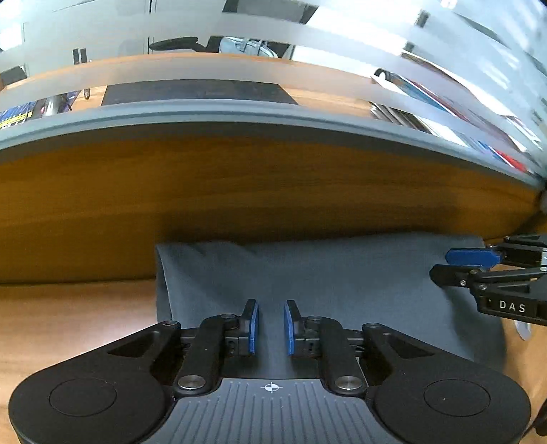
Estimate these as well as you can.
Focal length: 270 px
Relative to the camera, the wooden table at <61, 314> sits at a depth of 140 mm.
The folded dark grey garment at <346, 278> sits 176 mm from the camera.
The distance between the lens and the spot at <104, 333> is 143 mm.
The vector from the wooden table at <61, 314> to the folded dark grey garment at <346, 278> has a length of 210 mm.
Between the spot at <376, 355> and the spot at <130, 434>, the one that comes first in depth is the spot at <130, 434>.
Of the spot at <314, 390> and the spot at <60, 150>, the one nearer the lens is the spot at <314, 390>.
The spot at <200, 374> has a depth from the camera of 60 mm.
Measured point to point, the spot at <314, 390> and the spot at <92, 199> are 141 mm apart.
